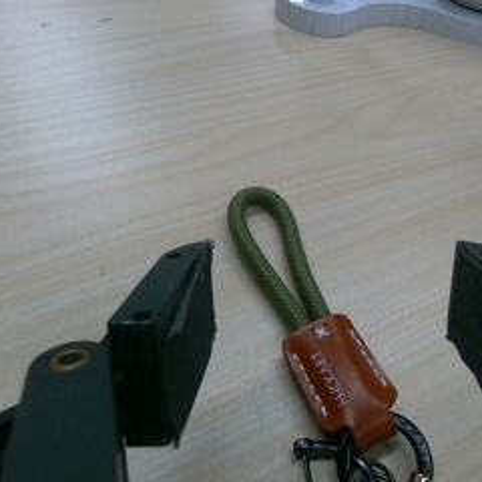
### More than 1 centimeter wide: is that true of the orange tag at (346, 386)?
Yep.

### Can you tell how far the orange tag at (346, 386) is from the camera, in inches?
About 4.8 inches from the camera.

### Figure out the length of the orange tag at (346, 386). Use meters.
Probably 0.038 meters.

